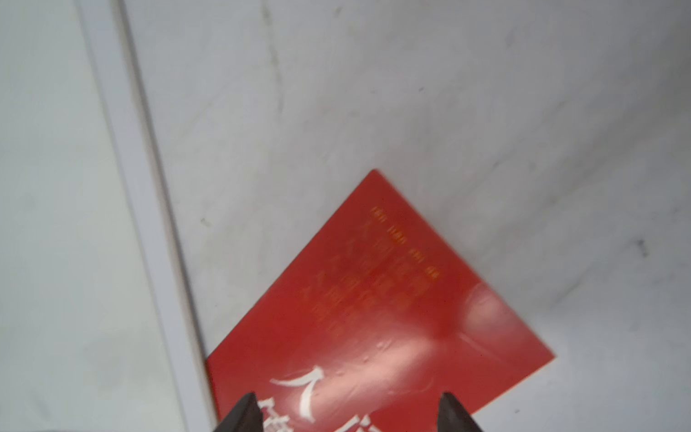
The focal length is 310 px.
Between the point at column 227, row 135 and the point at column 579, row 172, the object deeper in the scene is the point at column 227, row 135.
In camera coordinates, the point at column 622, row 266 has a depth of 0.098 metres.
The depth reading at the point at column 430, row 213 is 0.112 metres.
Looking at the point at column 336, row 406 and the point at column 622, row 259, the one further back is the point at column 336, row 406.
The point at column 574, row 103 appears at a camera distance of 0.096 metres.
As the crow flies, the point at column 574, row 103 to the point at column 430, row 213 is 0.053 metres.
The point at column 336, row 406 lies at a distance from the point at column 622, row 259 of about 0.120 metres.
